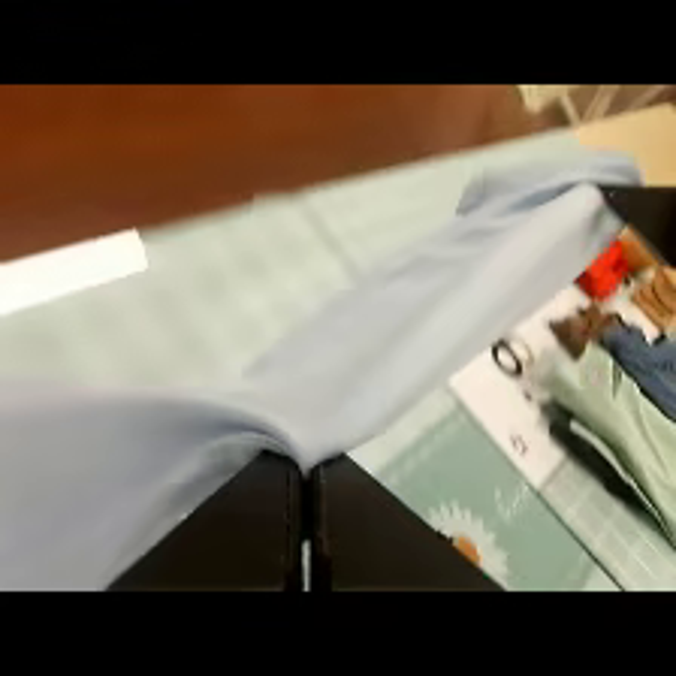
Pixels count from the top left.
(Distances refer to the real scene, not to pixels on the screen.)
distance the spot at [37, 333] to the spot at [620, 484] ... 84 cm
sensor-to-spot at [586, 336] distance ... 121 cm
sensor-to-spot at [593, 309] distance ... 128 cm
range to the spot at [620, 484] ... 107 cm
depth of the spot at [152, 303] ... 77 cm
d(the spot at [116, 303], the spot at [586, 336]) ... 81 cm
